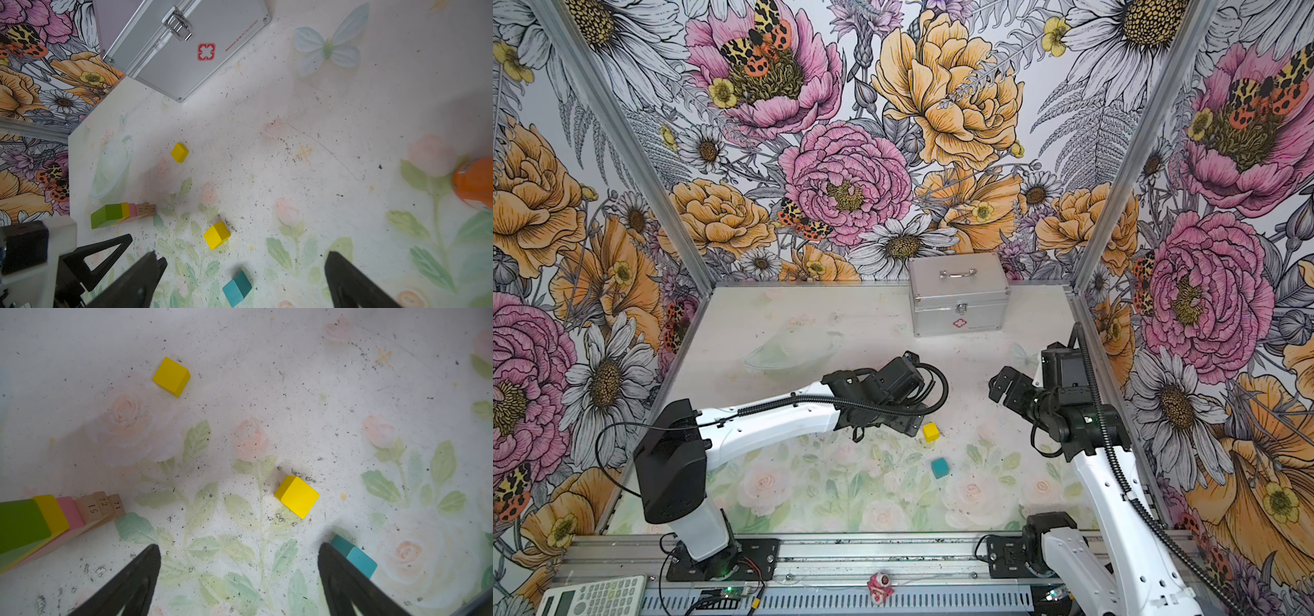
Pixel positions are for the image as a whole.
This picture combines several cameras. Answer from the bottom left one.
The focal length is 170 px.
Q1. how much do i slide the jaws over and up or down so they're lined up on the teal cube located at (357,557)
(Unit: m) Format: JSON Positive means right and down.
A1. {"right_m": 0.118, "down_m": 0.073}

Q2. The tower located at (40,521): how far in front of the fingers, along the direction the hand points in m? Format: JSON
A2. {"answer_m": 0.029}

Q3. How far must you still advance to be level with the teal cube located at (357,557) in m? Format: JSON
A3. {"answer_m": 0.048}

